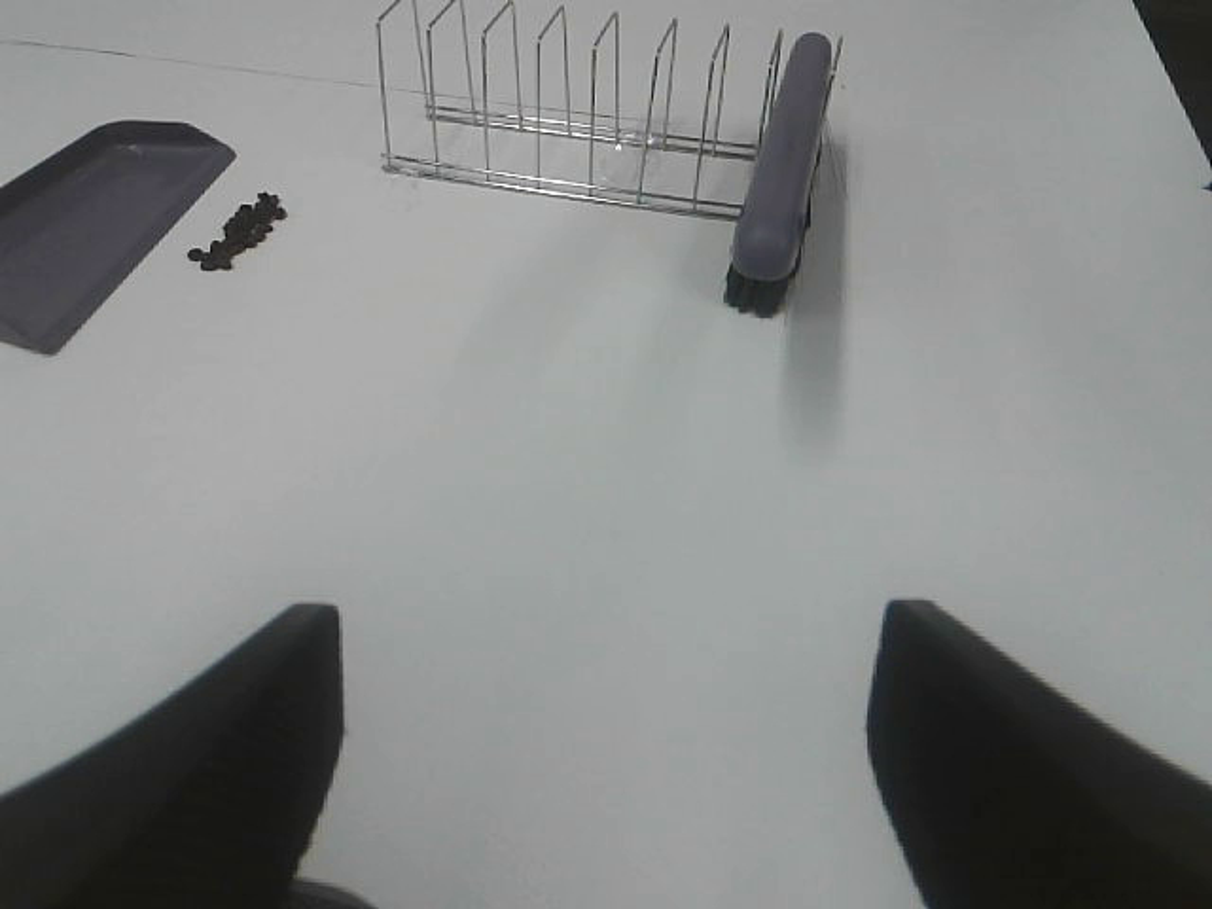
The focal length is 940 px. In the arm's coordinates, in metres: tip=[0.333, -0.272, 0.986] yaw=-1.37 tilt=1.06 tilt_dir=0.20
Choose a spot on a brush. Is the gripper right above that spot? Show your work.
Brush: at (777, 171)
Going straight down, the gripper lands: below the picture
Offset right in the picture: about 0.101 m
Offset up in the picture: about 0.376 m
Picture right, in the arm's axes = (cos(yaw), sin(yaw)) = (cos(-1.37), sin(-1.37)) = (0.199, -0.980)
Picture up, in the arm's axes = (-sin(yaw), cos(yaw)) = (0.980, 0.199)
Move = offset right * picture right + offset up * picture up = 0.101 * (0.199, -0.980) + 0.376 * (0.980, 0.199) = (0.389, -0.024) m
Goal = tip + move = (0.333, -0.272) + (0.389, -0.024) = (0.722, -0.296) m
Length of the move = sqrt(0.389^2 + (-0.024)^2) = 0.390 m
Lined up (within 0.02 m)? 0.390 >= 0.02, so no
